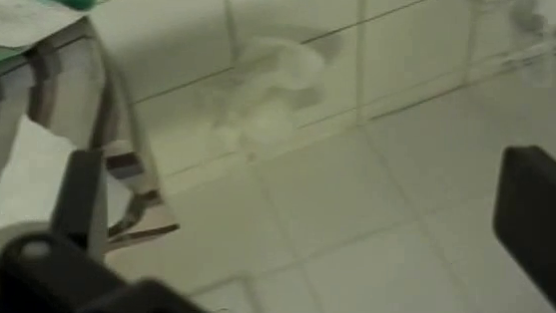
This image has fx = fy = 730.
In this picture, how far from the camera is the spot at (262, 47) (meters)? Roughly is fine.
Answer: 0.60m
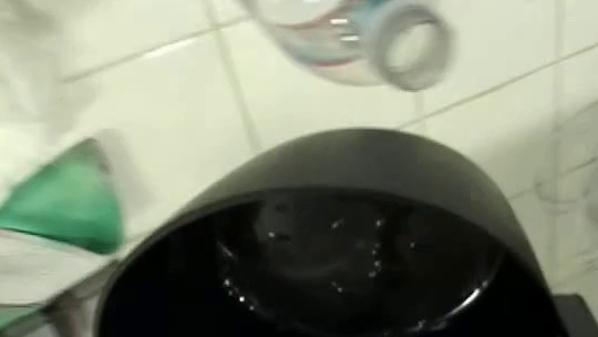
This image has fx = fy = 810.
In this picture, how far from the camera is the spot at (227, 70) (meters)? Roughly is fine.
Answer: 0.47m
